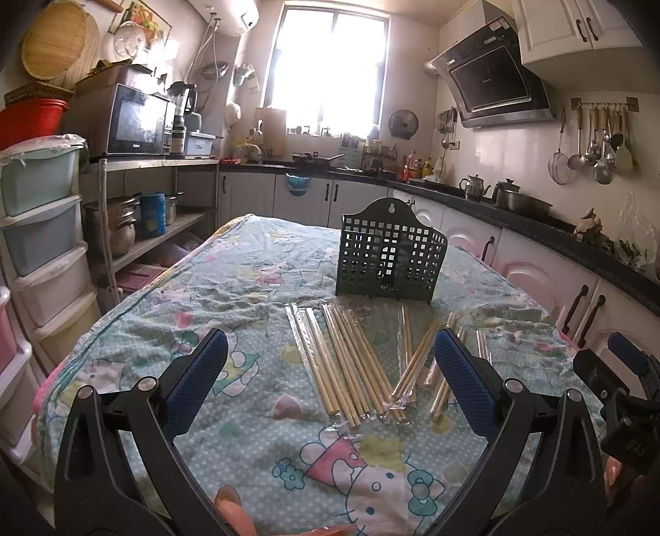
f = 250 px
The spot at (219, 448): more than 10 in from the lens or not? No.
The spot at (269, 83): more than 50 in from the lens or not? Yes.
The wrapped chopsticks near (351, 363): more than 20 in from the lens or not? No.
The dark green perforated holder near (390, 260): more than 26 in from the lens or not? No.
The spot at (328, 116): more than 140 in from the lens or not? No.
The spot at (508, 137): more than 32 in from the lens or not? Yes.
